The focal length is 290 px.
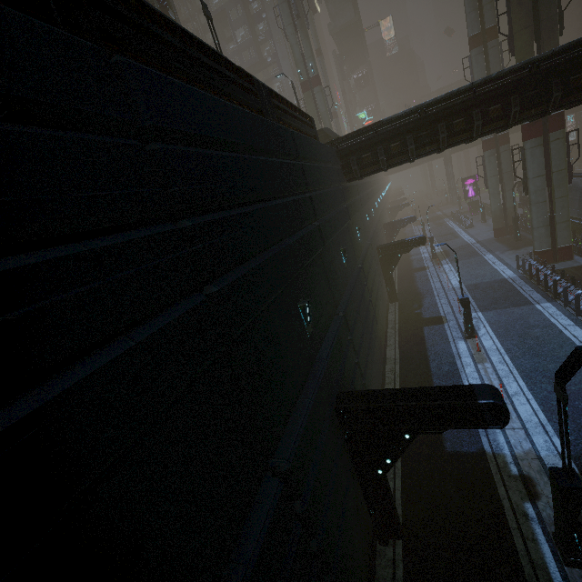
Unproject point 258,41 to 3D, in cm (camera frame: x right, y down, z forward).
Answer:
(-543, -4195, 4891)

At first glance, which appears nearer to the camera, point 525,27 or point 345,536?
point 345,536

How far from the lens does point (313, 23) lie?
144 ft

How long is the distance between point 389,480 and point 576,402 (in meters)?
7.55

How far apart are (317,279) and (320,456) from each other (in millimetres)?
4637

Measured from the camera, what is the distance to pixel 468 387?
6.39 m

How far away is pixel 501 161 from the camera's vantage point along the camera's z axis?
29.0 meters

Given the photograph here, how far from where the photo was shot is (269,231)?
5.82m

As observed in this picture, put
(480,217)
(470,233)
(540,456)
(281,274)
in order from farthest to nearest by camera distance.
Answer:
(480,217), (470,233), (540,456), (281,274)

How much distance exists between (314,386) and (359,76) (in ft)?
306

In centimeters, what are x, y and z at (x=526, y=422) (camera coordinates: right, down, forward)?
(862, 480, 1063)

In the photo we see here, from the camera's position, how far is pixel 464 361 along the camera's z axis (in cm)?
1475

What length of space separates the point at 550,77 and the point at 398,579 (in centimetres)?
1780

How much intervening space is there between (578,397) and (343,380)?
31.7 feet

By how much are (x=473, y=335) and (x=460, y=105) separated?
37.4ft

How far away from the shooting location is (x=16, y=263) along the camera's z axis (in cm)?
204

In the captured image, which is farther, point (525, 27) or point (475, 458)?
point (525, 27)

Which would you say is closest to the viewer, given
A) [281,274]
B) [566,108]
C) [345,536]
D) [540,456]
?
[281,274]

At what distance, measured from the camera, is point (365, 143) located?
45.5 feet

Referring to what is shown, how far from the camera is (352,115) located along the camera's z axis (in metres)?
76.8

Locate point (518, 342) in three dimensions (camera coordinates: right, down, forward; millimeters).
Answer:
(11595, 2615, 14812)

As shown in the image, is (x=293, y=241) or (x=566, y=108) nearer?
(x=293, y=241)

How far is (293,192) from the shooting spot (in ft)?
25.7
